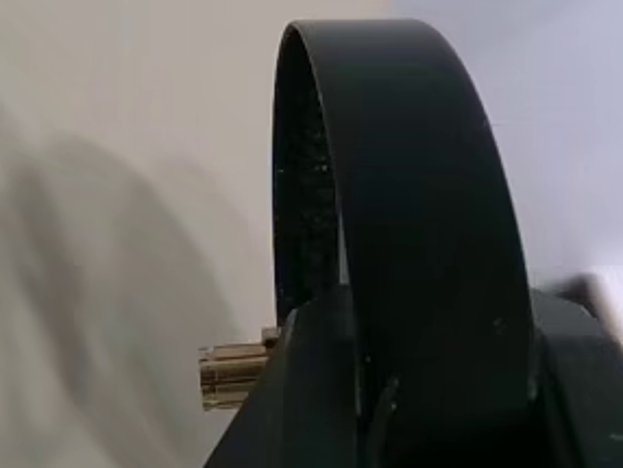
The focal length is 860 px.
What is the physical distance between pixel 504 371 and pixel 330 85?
0.111 feet

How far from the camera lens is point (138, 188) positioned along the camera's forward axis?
0.797 ft

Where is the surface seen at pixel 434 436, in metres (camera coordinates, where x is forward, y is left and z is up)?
(0.067, -0.010, -0.016)

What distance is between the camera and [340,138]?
0.08 m

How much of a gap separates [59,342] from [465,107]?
0.13 meters

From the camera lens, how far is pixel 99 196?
8.79 inches

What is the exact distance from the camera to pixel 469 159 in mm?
79

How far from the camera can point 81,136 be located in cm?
22.7

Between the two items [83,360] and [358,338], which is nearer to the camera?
[358,338]

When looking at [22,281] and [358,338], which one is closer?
[358,338]

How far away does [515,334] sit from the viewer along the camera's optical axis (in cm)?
7.0

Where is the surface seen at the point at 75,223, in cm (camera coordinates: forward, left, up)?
(20.8, 5.6, 0.3)

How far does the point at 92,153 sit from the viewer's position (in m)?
0.23

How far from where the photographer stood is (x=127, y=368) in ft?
0.67

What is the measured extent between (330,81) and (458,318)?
0.096 feet

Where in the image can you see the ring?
[388,199]
